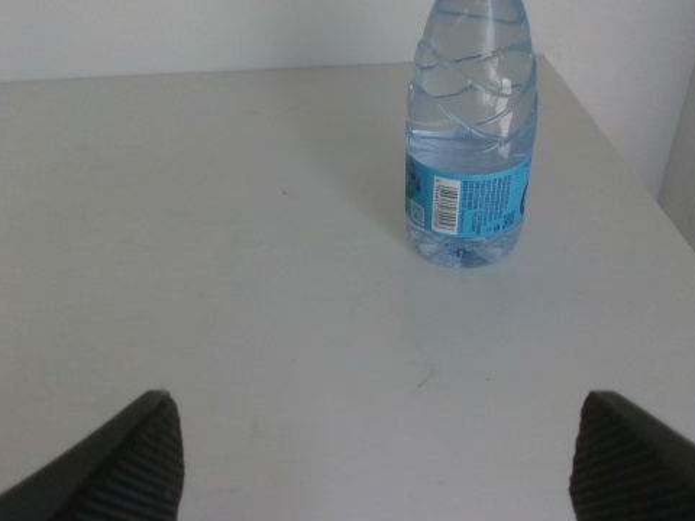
Input: What distance is the surface at column 368, row 213 from the camera at?
A) 61.5 cm B) 28.2 cm C) 41.7 cm
Output: C
Input: Along the viewing direction, how far away is the surface at column 296, row 115?
A) 53.3 cm B) 227.0 cm C) 110.0 cm D) 468.6 cm
Output: A
Input: How far from the camera would you say the surface at column 623, row 60 is?
A) 132.3 cm B) 62.5 cm C) 29.6 cm D) 279.8 cm
Output: B
Input: Can you estimate how far the surface at column 257, row 322 is from the surface at column 604, row 401?
A) 7.0 cm B) 3.7 cm C) 13.2 cm D) 24.7 cm
Output: D
Input: Judging by depth only, is the surface at column 604, row 401 nearer to the viewer than the surface at column 472, row 126?
A) Yes B) No
Output: A
Input: What is the distance between the surface at column 296, row 115 and the surface at column 623, row 60, measured point to point?
A) 15.0 cm B) 70.4 cm C) 32.5 cm
Output: C
Input: Compute the depth of the surface at column 199, row 348 in camera coordinates.
A) 16.7 cm B) 63.0 cm C) 32.5 cm
Output: C
Input: Guess how far the surface at column 257, row 322 is from the lens.
A) 59.2 cm B) 33.9 cm C) 103.5 cm D) 180.8 cm
Output: B
